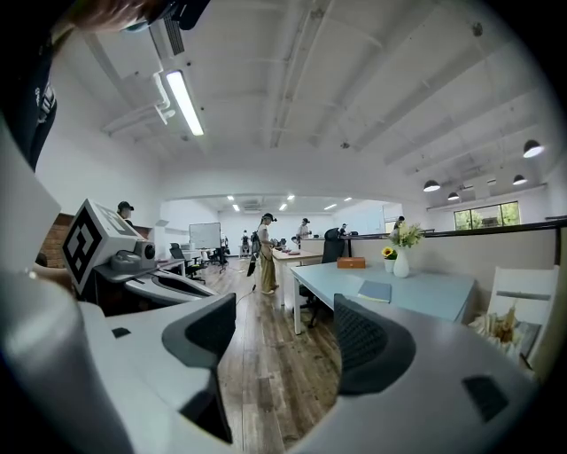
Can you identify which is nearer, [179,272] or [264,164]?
[179,272]

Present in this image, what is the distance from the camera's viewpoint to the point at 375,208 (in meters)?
5.20

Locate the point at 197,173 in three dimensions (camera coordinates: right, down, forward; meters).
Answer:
(-2.013, -1.335, 2.710)

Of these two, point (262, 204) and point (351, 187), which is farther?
point (262, 204)

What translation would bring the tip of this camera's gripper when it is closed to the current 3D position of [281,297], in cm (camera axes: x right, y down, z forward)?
(-0.7, 104.5, 191.6)

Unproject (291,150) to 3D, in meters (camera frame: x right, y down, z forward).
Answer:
(0.227, -2.042, 3.128)

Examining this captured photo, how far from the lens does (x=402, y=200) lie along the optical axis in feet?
12.95

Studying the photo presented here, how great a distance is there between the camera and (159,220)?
7.864 feet

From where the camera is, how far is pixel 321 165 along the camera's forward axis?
326.6cm

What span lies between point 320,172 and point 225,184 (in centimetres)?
238.3

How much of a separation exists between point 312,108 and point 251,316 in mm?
3748

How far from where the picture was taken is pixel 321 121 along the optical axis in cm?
238.8

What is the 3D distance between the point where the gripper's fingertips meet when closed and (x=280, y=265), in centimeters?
192.4

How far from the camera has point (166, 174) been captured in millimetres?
2540

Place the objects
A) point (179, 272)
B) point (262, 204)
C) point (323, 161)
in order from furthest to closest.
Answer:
point (262, 204) → point (323, 161) → point (179, 272)

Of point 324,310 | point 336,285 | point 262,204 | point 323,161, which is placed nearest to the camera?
point 336,285

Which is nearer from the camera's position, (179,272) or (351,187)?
(179,272)

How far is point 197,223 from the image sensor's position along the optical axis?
461.2 cm

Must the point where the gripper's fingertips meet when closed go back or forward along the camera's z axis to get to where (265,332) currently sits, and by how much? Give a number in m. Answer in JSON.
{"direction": "forward", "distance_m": 1.168}

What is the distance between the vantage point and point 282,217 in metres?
5.24

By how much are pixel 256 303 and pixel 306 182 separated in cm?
287.4

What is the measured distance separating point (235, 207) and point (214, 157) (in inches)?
98.86

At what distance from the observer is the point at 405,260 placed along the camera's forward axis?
64.4 centimetres

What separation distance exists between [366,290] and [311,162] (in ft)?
11.07

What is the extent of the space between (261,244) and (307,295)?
4.021 feet

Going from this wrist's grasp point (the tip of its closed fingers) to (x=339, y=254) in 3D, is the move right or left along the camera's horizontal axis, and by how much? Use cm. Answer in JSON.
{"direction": "right", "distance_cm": 68.0}

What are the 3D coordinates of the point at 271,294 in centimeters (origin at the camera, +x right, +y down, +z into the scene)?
(-19.8, 121.1, 232.9)
